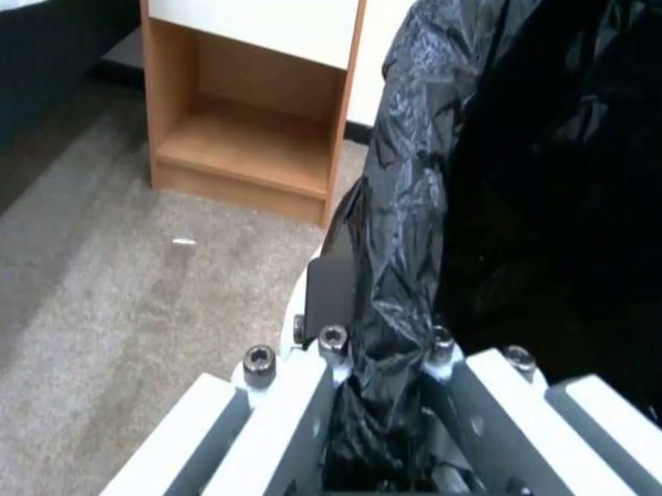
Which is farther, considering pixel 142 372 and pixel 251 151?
pixel 251 151

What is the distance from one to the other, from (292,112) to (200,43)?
0.266 m

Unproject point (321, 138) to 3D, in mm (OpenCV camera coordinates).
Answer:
(-25, -213, 962)

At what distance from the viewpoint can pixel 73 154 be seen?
81.0cm

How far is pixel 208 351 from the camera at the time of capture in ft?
1.899

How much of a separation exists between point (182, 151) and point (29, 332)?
1.229ft

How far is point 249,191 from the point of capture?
0.808 metres

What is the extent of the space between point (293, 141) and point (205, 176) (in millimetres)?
231

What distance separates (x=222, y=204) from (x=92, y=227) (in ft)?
0.818

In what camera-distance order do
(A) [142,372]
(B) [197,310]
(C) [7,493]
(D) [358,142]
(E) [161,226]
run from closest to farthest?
(C) [7,493] → (A) [142,372] → (B) [197,310] → (E) [161,226] → (D) [358,142]

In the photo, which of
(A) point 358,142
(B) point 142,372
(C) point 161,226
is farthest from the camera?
(A) point 358,142

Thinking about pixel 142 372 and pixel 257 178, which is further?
pixel 257 178

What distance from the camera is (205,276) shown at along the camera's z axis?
67.4cm

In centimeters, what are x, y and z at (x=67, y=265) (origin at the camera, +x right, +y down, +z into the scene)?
(-44.8, 2.2, 62.0)

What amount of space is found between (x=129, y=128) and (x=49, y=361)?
1.820ft

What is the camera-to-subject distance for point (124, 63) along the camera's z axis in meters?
1.053

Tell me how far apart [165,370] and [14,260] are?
0.314 meters

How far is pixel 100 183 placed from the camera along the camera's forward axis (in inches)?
30.29

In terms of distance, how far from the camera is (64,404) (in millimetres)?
478

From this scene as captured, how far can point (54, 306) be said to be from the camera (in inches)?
22.30

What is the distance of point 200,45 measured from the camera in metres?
0.943

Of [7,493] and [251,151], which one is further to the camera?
[251,151]

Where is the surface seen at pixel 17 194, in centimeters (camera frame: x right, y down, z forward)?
(-60.3, -7.7, 69.9)
